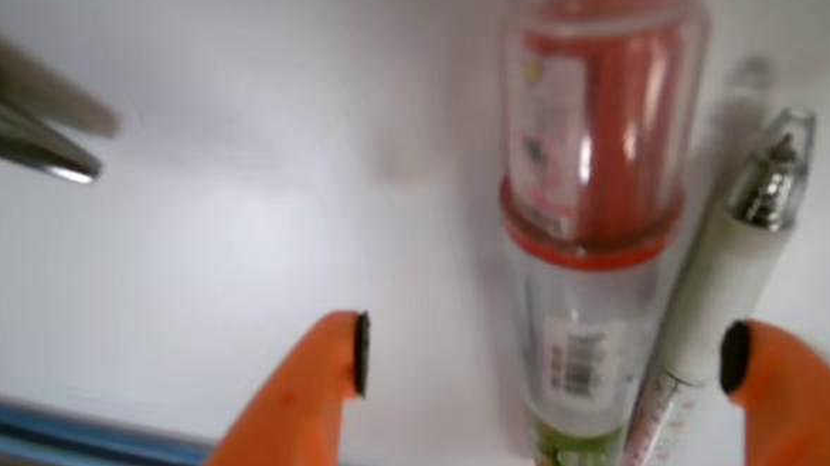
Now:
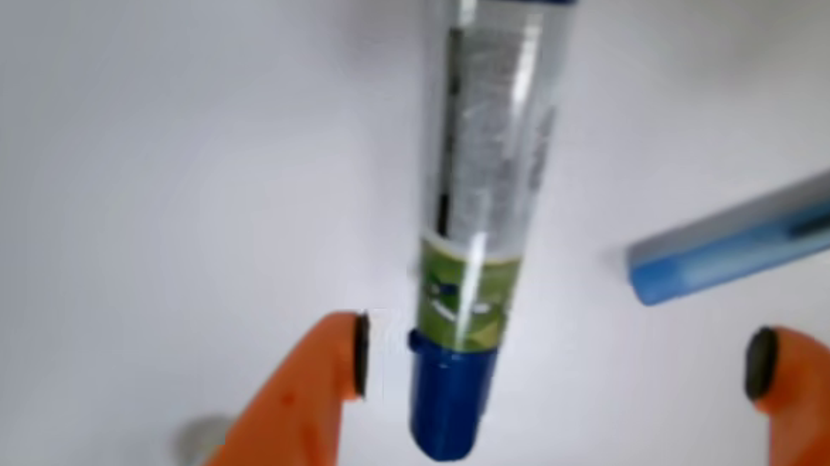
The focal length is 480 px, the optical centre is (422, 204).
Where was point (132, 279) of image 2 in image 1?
out of view
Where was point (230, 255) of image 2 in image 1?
out of view
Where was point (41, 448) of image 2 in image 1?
out of view
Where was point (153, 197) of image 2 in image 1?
out of view
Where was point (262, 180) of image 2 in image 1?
out of view
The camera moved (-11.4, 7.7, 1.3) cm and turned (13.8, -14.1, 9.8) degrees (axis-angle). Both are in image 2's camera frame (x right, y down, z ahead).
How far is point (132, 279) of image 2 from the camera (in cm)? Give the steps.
In image 1: out of view, so can't triangulate
Estimated depth ≈ 12.5 cm
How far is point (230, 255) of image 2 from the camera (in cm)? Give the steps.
In image 1: out of view, so can't triangulate
Estimated depth ≈ 11.8 cm
